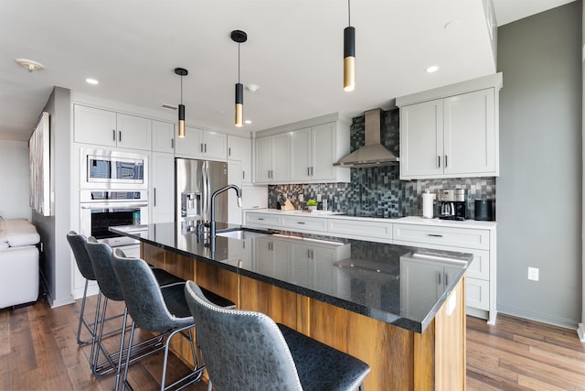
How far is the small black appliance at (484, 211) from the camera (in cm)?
294.3
